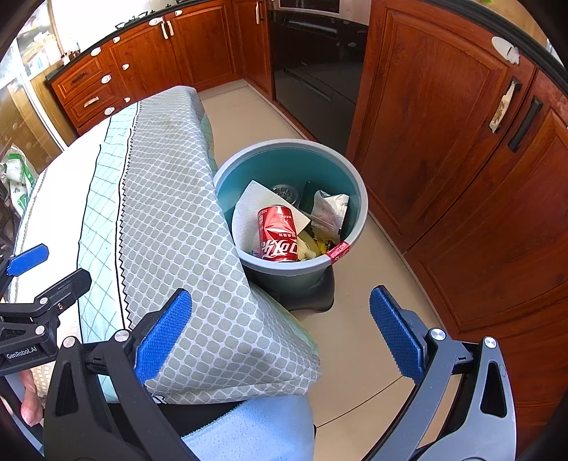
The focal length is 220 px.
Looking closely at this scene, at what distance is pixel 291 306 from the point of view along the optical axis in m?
0.540

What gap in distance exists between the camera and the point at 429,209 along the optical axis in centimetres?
44.2

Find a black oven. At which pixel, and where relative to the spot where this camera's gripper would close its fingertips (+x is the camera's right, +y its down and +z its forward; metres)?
(320, 71), offset (0.127, -0.550, 0.437)

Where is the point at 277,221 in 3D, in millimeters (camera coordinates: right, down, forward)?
(-5, -11, 331)

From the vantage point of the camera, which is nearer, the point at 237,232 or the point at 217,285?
the point at 217,285

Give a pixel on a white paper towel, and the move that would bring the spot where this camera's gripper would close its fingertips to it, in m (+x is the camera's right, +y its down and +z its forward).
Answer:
(249, 208), offset (-0.057, -0.072, 0.246)

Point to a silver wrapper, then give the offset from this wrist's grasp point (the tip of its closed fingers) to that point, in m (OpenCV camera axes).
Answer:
(331, 208), offset (0.081, -0.070, 0.221)

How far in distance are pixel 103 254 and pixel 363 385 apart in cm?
71.7

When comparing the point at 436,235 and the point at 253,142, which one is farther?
the point at 253,142

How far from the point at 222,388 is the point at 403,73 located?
594mm

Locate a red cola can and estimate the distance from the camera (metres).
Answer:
(279,235), 0.323 metres

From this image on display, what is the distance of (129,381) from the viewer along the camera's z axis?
0.134 ft

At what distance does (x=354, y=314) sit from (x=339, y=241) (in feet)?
1.251

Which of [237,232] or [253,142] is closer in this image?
[237,232]

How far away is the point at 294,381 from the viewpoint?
0.169m

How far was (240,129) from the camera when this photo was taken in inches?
41.94

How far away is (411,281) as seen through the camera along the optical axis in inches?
25.33

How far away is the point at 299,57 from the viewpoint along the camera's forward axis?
2.034ft

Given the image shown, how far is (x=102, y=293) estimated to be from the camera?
181 mm

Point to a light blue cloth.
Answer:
[255, 428]

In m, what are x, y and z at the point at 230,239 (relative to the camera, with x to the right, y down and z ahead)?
(-0.051, 0.010, 0.218)

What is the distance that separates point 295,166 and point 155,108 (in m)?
0.342

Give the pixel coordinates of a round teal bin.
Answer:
[350, 177]
